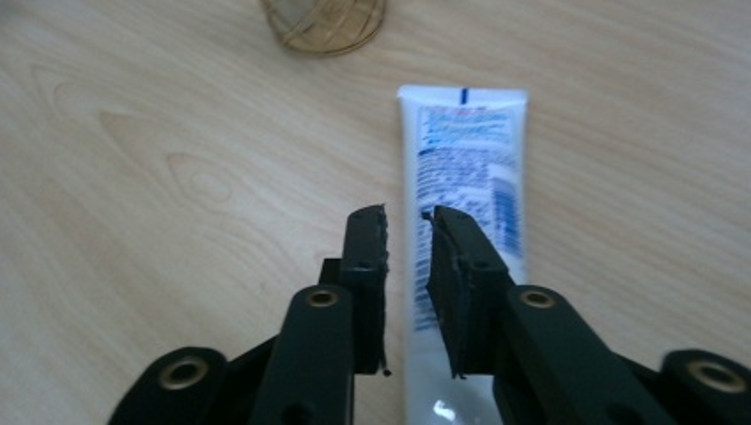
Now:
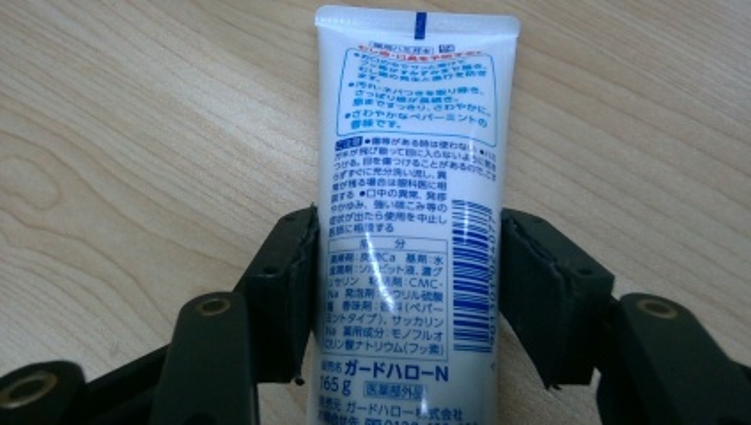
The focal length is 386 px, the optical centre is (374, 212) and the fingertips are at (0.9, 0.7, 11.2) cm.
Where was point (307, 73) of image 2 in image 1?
[391, 125]
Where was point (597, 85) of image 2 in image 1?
[583, 132]
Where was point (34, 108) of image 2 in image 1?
[218, 144]
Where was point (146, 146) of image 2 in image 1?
[287, 165]
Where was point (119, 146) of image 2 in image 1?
[270, 165]
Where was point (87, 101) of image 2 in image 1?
[250, 140]
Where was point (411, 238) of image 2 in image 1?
[468, 194]
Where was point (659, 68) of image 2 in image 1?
[623, 121]
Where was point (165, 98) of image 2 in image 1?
[300, 138]
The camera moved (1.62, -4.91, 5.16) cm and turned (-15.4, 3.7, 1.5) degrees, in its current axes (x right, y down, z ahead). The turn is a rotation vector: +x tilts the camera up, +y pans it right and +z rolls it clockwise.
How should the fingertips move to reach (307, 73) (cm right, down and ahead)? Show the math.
Match in image 1: (391, 125)
Lens distortion: small
Without the rotation = (391, 125) rotated by (15.4, -3.7, -1.5) degrees = (362, 6)
Disparity in y = 6 − 73 = -67 px
Pixels from centre = 6 − 212 = -206 px
Depth = (focal length × move down − pixels from centre × move ahead) ÷ disparity = (386 × (-4.91) − (-206) × 5.16) ÷ (-67) = (-1895.26 − (-1062.96)) ÷ (-67) = -832.3 ÷ (-67) = 12.4 cm
Right of the camera = (x − centre x) × depth ÷ focal length = (307 − 374) × 12.4 ÷ 386 = -2.2 cm
Down from the camera = (y − centre y) × depth ÷ focal length = (73 − 212) × 12.4 ÷ 386 = -4.5 cm
Offset = (right, down, depth) − fingertips = (-2.2, -4.5, 12.4) − (0.9, 0.7, 11.2) = (-3.1, -5.2, 1.2) cm
Between the fingers? no
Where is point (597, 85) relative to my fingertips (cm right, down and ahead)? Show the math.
Match in image 1: (583, 132)
Lens distortion: small
Without the rotation = (583, 132) rotated by (15.4, -3.7, -1.5) degrees = (567, 14)
Disparity in y = 14 − 85 = -71 px
Pixels from centre = 14 − 212 = -198 px
Depth = (focal length × move down − pixels from centre × move ahead) ÷ disparity = (386 × (-4.91) − (-198) × 5.16) ÷ (-71) = (-1895.26 − (-1021.68)) ÷ (-71) = -873.58 ÷ (-71) = 12.3 cm
Right of the camera = (x − centre x) × depth ÷ focal length = (597 − 374) × 12.3 ÷ 386 = 7.1 cm
Down from the camera = (y − centre y) × depth ÷ focal length = (85 − 212) × 12.3 ÷ 386 = -4.0 cm
Offset = (right, down, depth) − fingertips = (7.1, -4.0, 12.3) − (0.9, 0.7, 11.2) = (6.2, -4.7, 1.1) cm
Between the fingers? no
